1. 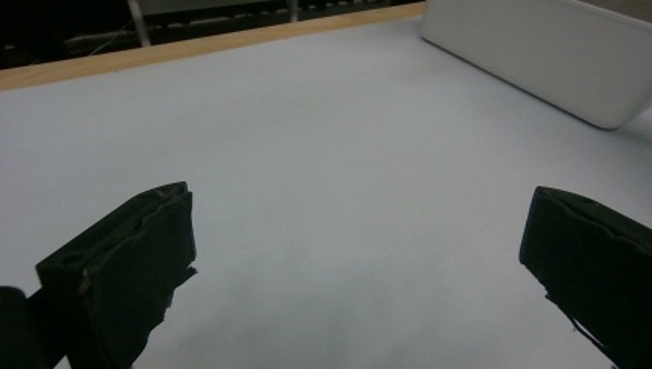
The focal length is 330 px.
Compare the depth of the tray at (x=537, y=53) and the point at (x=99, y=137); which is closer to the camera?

The point at (x=99, y=137).

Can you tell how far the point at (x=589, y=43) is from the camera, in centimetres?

~30.0 cm.

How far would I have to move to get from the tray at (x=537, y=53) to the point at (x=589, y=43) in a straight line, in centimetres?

~4.6 cm.

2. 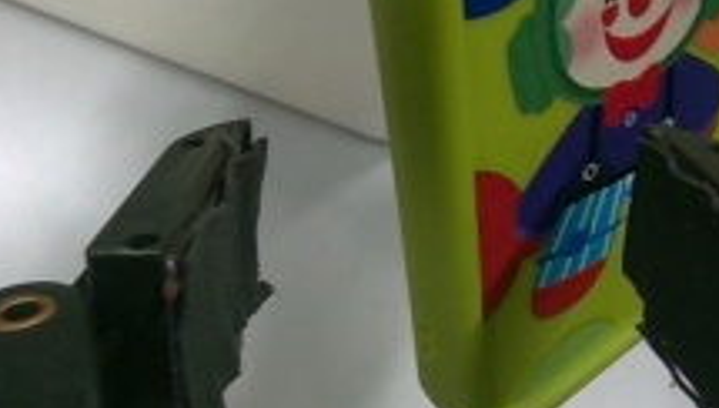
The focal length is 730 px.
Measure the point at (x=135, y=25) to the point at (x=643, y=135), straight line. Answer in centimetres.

~20.8 cm.

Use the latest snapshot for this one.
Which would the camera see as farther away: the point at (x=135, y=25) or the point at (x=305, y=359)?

The point at (x=135, y=25).

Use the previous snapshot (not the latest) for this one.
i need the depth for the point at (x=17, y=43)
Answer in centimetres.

~144.0 cm.

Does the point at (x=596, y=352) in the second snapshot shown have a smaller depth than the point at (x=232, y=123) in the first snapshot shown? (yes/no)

Yes.

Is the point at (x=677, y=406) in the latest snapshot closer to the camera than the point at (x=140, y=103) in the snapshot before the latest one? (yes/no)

Yes.

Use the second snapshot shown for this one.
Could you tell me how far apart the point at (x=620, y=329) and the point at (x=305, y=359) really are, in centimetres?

~10.6 cm.

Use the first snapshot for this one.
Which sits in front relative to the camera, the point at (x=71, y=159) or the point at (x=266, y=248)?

The point at (x=266, y=248).

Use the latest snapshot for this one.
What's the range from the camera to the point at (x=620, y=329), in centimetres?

~14.2 cm.

